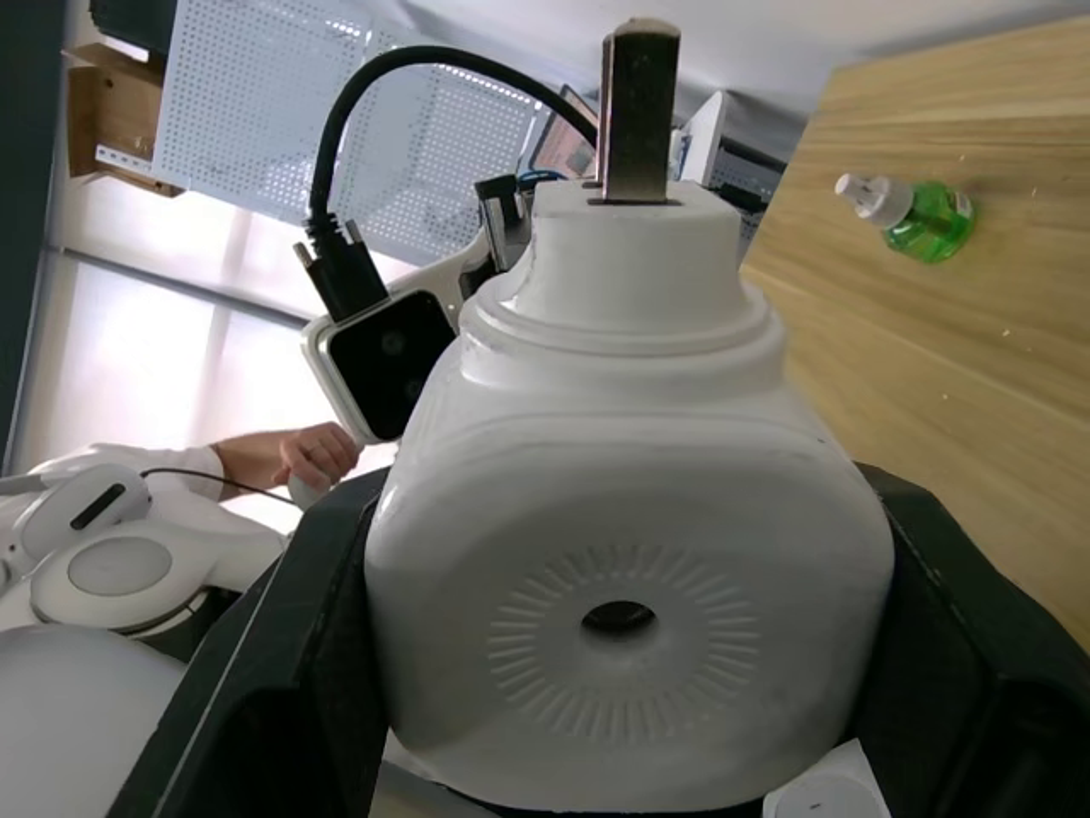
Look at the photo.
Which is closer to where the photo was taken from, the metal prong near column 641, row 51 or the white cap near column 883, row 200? The metal prong.
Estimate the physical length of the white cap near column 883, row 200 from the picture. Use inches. 1.7 inches.
